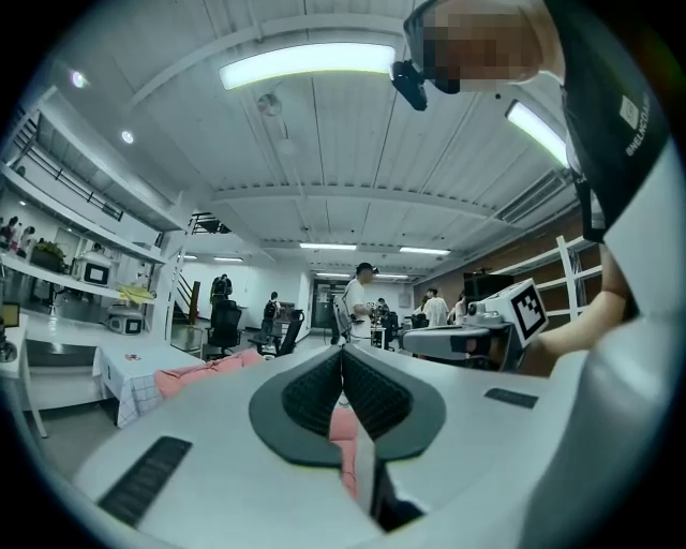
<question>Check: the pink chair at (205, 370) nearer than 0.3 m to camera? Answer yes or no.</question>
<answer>No.</answer>
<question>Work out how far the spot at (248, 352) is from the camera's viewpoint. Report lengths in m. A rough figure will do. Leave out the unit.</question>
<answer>0.8</answer>
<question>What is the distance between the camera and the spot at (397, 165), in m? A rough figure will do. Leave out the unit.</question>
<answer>1.8</answer>
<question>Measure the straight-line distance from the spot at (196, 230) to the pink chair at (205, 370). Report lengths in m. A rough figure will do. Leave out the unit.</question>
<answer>5.5</answer>
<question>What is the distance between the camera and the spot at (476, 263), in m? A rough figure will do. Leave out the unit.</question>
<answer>3.6</answer>
